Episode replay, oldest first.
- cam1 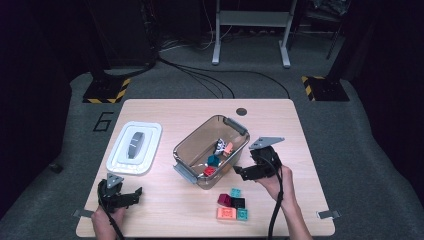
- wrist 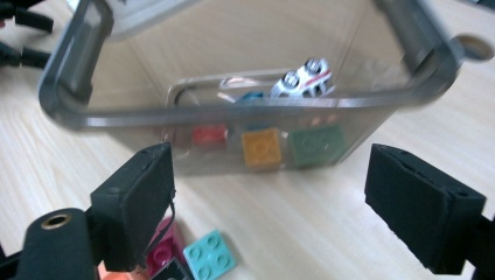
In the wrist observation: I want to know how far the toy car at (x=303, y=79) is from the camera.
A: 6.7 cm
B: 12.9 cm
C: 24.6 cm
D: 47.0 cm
C
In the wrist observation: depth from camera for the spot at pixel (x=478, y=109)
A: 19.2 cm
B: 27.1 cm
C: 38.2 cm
B
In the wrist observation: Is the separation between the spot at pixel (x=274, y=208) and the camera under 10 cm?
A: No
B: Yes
A
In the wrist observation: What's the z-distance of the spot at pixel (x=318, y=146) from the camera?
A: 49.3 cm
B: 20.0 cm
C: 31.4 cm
B
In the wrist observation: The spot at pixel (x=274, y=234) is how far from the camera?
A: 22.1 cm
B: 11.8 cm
A
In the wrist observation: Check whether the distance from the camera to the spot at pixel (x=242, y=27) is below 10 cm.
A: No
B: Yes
A
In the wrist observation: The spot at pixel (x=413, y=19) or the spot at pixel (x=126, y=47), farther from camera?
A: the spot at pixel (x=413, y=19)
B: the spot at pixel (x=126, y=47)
B
